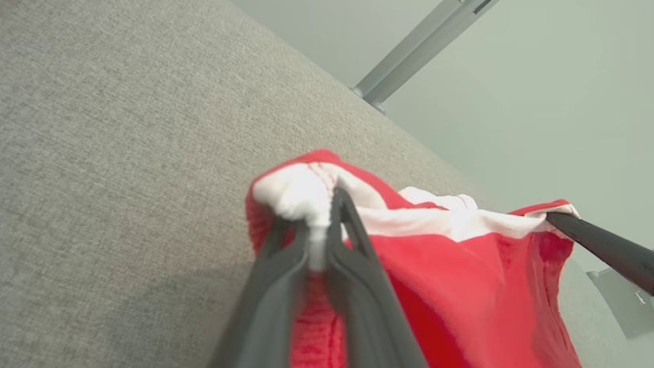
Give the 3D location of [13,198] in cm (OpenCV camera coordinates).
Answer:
(-10.7, 0.5, 12.4)

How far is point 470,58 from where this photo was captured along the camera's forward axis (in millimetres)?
719

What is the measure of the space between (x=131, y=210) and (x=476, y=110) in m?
0.773

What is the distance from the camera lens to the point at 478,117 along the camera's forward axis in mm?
816

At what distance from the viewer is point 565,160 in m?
0.908

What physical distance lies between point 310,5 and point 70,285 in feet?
2.002

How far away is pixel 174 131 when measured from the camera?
187 mm

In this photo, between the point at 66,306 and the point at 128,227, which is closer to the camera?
the point at 66,306

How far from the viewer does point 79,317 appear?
0.394ft

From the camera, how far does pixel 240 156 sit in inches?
8.22

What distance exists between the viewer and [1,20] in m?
0.155

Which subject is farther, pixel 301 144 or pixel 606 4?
pixel 606 4

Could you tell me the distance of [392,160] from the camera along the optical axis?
33.8 cm

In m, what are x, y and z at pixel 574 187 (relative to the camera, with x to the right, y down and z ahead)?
(0.609, 0.008, 0.977)

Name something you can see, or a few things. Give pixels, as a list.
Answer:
- red cloth [471, 302]

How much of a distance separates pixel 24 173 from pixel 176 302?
0.236 feet

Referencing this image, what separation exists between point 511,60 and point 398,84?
207 millimetres

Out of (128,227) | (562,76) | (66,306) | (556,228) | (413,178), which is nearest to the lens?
(66,306)
